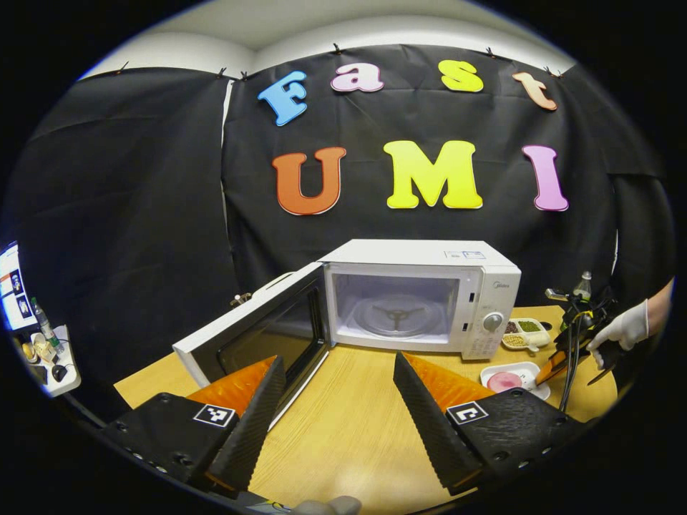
Q1. What depth does the camera see point (461, 259) at? Reply in plain English.
A1. It's roughly 39.6 centimetres from the lens.

Q2. 40 centimetres — is point (411, 224) closer than that to the camera?
A2. Nope

Q3. From the camera's point of view, which is nearer: point (504, 133) or point (424, 385)? Reply in plain English.
A3. Point (424, 385).

Q4. Who is nearer to the camera, point (489, 138) or point (504, 338)? Reply in plain English.
A4. Point (504, 338) is in front.

